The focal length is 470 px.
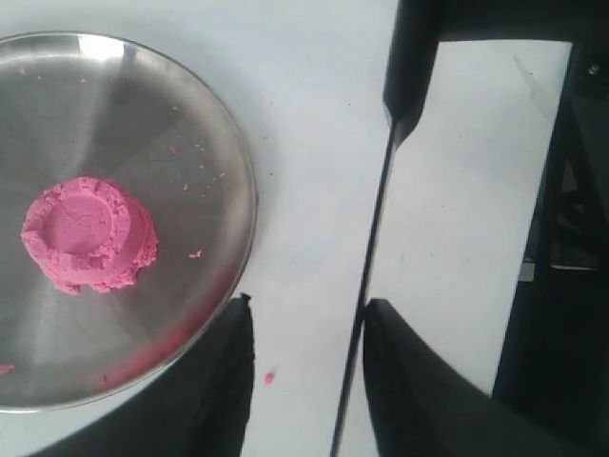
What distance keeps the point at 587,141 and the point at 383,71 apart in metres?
0.209

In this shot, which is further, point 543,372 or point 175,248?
point 543,372

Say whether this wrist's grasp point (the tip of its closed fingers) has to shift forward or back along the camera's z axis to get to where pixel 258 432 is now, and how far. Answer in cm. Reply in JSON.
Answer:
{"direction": "forward", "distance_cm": 18.5}

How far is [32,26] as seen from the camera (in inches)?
14.72

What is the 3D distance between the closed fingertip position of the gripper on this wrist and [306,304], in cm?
22.2

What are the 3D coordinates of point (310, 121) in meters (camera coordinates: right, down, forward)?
(0.006, -0.071, 0.388)

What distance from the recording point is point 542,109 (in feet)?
1.413

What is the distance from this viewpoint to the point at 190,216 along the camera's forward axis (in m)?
0.344

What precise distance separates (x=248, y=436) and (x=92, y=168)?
21.5 centimetres

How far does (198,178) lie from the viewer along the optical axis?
1.156 feet

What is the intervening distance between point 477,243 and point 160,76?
0.924 ft

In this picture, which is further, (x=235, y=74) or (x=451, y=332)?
(x=235, y=74)

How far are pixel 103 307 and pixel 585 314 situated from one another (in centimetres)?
41.9

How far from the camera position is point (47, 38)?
35.3cm

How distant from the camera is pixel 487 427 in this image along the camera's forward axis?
0.216ft

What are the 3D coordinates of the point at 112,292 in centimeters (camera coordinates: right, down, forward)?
(-13.0, 5.8, 32.0)

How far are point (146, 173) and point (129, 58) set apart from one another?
0.092 m

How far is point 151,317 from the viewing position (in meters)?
0.319

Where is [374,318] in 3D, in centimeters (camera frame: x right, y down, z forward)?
(1.6, 2.5, 10.4)

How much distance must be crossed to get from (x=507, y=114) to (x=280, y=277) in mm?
254

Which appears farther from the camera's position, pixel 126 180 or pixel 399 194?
pixel 399 194

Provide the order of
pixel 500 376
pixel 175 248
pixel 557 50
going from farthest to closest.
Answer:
1. pixel 557 50
2. pixel 500 376
3. pixel 175 248

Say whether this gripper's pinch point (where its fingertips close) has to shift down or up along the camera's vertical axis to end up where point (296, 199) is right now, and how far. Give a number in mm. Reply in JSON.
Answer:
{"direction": "up", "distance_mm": 38}

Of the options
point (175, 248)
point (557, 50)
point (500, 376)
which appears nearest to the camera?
point (175, 248)

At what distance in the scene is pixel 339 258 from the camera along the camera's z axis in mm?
353

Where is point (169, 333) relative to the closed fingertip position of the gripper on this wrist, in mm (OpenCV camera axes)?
(-91, 52, 194)

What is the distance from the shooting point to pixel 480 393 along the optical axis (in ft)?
0.246
